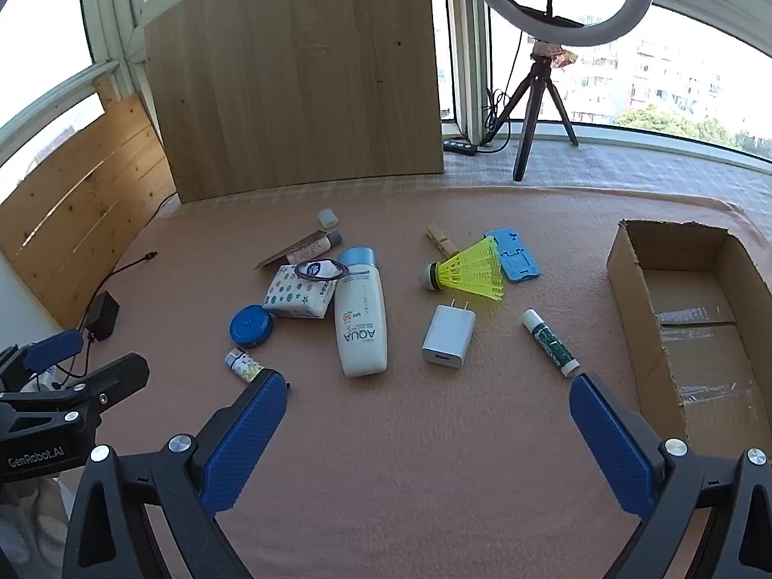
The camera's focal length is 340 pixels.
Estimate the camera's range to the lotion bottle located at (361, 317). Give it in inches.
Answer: 11.3 inches
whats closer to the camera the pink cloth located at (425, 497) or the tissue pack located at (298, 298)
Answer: the pink cloth
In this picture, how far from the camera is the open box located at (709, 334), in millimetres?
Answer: 249 millimetres
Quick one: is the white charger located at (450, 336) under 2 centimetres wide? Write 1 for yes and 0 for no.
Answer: 0
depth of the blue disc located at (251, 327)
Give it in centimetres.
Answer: 30.5 centimetres
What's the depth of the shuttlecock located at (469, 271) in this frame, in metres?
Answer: 0.295 metres
